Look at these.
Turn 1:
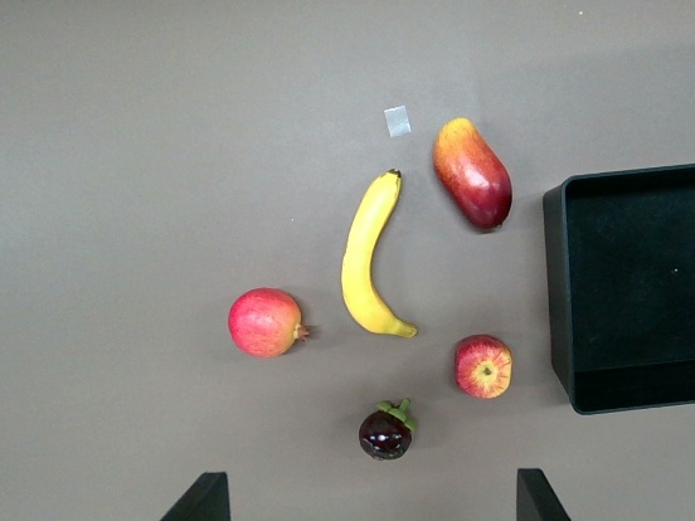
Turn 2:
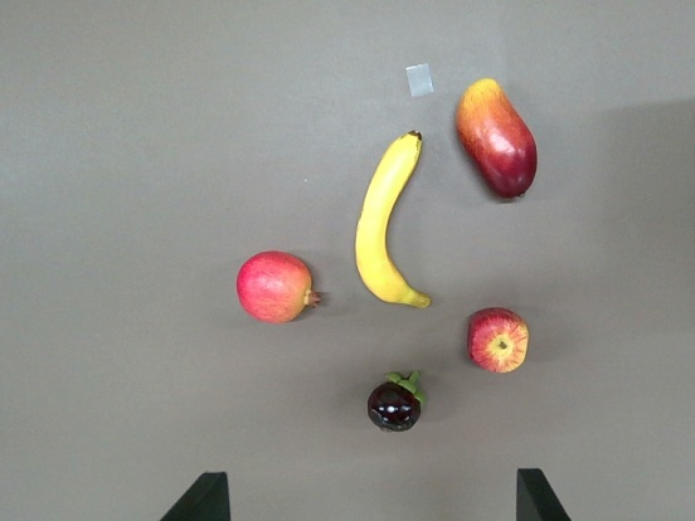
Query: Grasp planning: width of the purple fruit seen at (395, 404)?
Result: 62 mm
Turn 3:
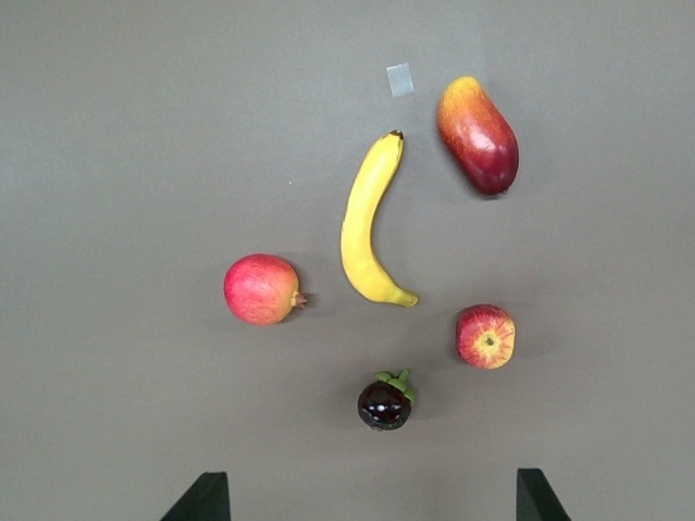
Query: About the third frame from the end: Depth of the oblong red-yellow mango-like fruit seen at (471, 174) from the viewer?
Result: 498 mm
